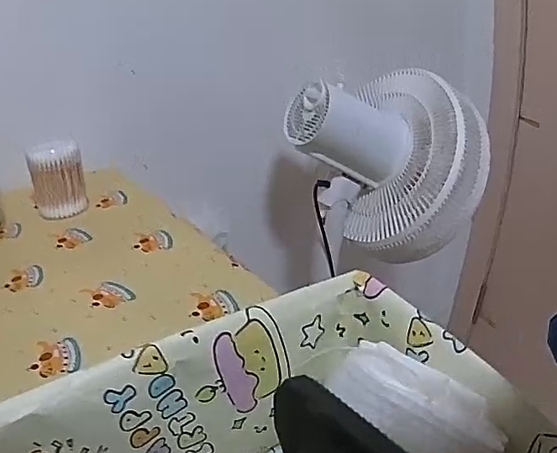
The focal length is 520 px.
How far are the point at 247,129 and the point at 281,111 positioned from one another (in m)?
0.071

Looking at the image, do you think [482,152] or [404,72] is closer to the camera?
[482,152]

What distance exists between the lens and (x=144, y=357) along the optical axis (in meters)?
0.171

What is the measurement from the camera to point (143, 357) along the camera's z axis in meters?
0.171

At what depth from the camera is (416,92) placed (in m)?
0.732

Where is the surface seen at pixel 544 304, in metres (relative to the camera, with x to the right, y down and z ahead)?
(0.649, 0.138, 1.124)

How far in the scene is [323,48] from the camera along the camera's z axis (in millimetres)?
831

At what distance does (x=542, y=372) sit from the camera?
116.1 cm

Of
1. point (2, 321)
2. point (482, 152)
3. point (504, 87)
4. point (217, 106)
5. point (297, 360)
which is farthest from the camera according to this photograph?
point (504, 87)

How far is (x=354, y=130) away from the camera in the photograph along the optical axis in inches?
26.15

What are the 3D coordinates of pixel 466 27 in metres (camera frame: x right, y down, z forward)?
(0.433, -0.456, 1.043)

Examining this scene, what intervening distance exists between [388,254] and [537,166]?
0.582m

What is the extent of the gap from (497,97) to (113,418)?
1158mm

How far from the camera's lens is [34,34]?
0.546m

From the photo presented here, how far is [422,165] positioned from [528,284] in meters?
0.655

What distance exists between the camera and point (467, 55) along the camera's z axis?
3.527 feet

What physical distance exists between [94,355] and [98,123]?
406 mm

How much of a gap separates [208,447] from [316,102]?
1.771 ft

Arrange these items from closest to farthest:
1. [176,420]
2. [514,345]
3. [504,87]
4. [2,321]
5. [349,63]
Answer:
1. [176,420]
2. [2,321]
3. [349,63]
4. [504,87]
5. [514,345]

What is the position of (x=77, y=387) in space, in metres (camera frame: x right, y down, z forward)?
(-0.066, 0.053, 0.157)

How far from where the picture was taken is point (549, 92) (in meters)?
0.994

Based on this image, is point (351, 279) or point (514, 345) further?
point (514, 345)

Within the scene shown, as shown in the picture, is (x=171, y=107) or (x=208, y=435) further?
(x=171, y=107)
